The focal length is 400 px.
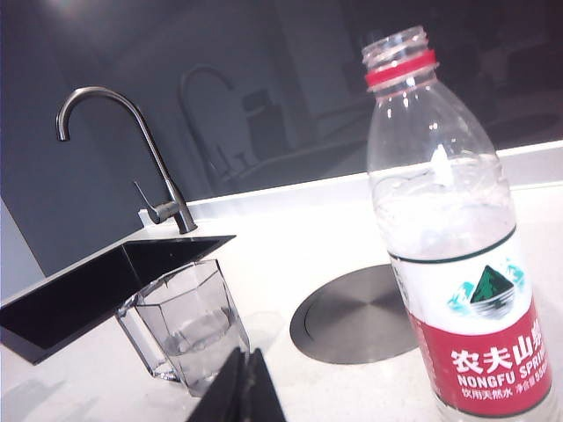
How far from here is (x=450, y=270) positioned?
0.18 meters

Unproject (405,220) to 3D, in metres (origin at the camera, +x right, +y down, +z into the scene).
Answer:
(0.055, 0.005, 0.185)

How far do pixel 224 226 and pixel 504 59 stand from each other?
0.64 metres

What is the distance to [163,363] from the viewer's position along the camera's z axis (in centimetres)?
37.8

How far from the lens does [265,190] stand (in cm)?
88.7

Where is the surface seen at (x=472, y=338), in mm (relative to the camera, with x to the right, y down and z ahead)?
(88, 61, 190)

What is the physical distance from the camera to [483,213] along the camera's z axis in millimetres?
179

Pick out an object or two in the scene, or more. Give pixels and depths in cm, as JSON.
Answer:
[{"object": "table", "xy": [290, 237], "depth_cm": 69.1}, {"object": "bottle", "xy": [456, 256], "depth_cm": 18.1}]

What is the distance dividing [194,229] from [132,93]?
14.92 inches

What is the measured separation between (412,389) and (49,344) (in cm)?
56.3

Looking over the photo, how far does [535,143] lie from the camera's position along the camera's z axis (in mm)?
546

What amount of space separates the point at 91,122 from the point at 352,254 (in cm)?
96.6

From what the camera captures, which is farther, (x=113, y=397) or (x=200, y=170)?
(x=200, y=170)

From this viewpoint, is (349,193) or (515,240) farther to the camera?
(349,193)

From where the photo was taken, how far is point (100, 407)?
397 mm

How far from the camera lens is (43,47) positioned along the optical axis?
1.17m

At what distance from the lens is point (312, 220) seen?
29.23 inches

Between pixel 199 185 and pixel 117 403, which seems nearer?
pixel 117 403
